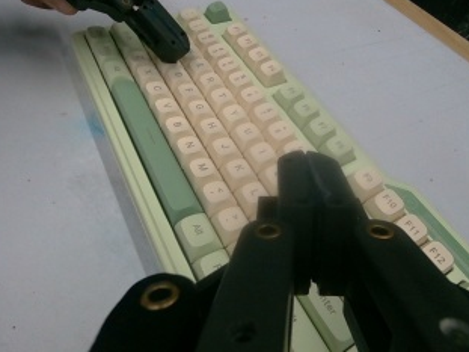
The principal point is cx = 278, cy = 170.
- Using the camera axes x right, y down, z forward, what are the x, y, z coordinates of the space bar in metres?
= (-0.054, 0.015, 0.177)
